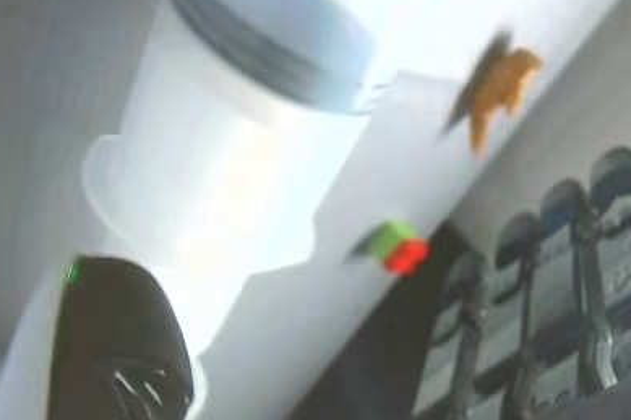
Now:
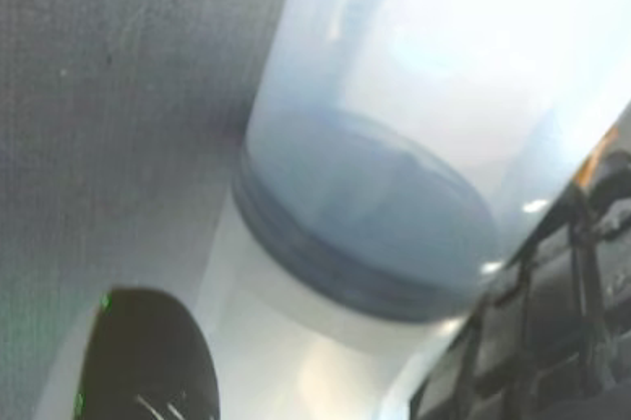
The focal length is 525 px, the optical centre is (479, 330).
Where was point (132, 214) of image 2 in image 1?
[90, 4]
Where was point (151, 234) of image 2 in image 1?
[104, 29]
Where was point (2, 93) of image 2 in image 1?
out of view
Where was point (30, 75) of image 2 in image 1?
out of view
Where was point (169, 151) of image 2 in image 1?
out of view
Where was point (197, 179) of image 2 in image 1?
out of view
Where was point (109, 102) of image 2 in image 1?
out of view
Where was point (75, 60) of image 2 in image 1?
out of view
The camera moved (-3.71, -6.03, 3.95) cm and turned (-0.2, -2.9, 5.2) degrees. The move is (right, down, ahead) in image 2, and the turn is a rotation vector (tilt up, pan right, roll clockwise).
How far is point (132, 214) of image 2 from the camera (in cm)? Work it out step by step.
In image 1: (90, 4)
Lens distortion: too large to triangulate
Depth ≈ 11.8 cm
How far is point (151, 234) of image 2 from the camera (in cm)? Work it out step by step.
In image 1: (104, 29)
Lens distortion: small
With the camera's turn undone = (104, 29) rotated by (0.2, 2.9, -5.2) degrees = (118, 70)
Parallax in y = 70 - 234 = -164 px
Pixels from centre = 70 - 330 = -260 px
Depth = (focal length * move down - pixels from centre * move ahead) / parallax = (525 * (-6.03) - (-260) * 3.95) / (-164) = (-3165.75 - (-1027)) / (-164) = -2138.75 / (-164) = 13.0 cm
